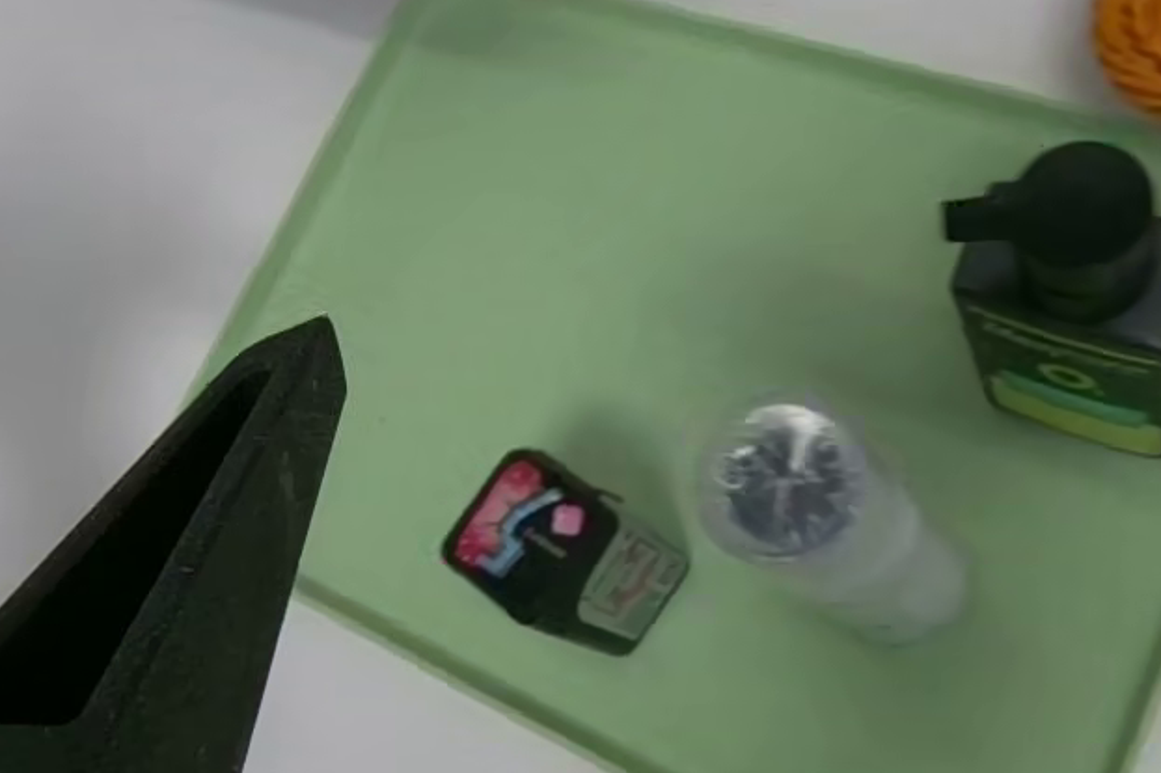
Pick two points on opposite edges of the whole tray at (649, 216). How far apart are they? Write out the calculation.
Real size ≈ 27.0 cm
Opposite edges: (591, 755), (868, 57)
Size in the image = √((868 − 591)² + (755 − 57)²) = 751 px
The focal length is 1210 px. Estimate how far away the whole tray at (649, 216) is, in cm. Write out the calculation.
Distance = focal length × real size / size in the image = 1210 × 27.0 / 751 = 43.5 cm
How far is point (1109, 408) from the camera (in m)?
0.344
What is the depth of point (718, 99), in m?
0.471
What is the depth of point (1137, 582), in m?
0.370
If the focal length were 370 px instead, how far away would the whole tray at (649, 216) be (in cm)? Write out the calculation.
Distance = focal length × real size / size in the image = 370 × 27.0 / 751 = 13.3 cm
